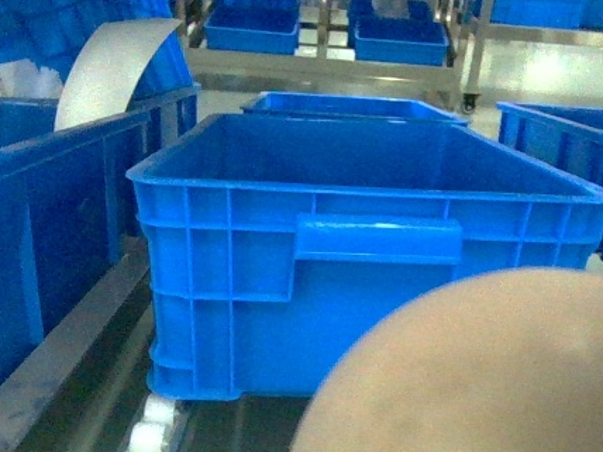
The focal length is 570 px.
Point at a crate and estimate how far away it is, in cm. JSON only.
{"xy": [288, 241], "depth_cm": 36.4}
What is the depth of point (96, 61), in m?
0.68
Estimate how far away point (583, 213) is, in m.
0.37
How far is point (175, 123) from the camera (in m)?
0.87
